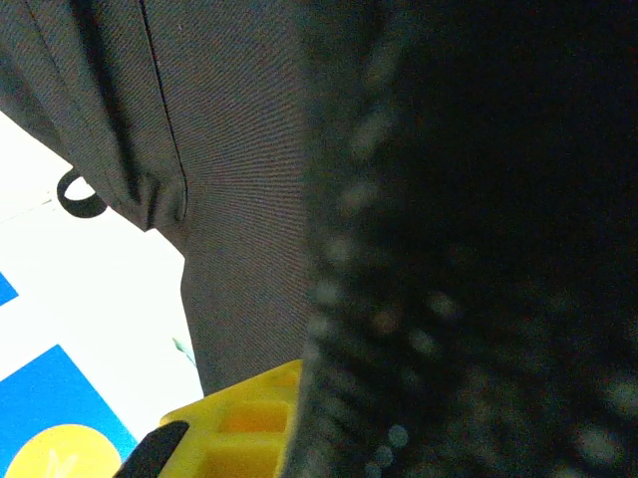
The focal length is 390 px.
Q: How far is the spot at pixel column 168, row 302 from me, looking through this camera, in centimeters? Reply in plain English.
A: Seen from the camera, the spot at pixel column 168, row 302 lies at a depth of 52.4 centimeters.
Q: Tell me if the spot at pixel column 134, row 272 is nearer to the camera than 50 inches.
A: Yes.
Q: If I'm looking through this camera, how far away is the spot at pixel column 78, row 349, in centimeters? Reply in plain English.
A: The spot at pixel column 78, row 349 sits 69.4 centimeters from the camera.
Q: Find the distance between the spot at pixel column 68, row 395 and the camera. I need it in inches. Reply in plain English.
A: In this image, the depth of the spot at pixel column 68, row 395 is roughly 26.1 inches.
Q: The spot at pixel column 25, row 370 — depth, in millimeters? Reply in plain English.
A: Seen from the camera, the spot at pixel column 25, row 370 lies at a depth of 651 millimeters.
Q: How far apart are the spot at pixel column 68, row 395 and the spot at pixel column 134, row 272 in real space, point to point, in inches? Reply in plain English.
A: Going straight from the spot at pixel column 68, row 395 to the spot at pixel column 134, row 272 covers 11.2 inches.
